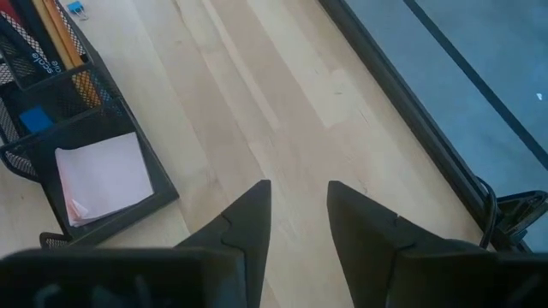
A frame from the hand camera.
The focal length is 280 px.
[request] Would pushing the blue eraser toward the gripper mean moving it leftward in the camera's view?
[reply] No
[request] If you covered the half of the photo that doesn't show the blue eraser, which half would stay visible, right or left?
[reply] Left
